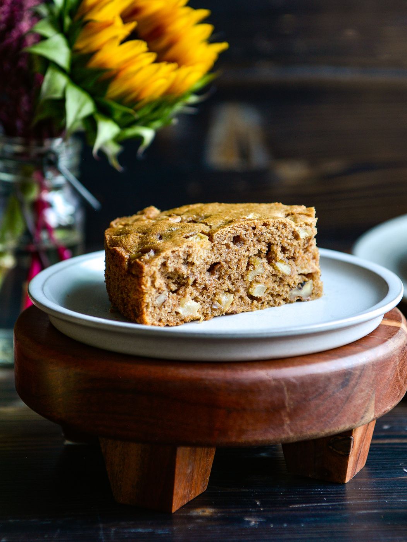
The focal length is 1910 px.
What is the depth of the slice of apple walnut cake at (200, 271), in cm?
100.3
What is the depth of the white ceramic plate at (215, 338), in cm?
97.4
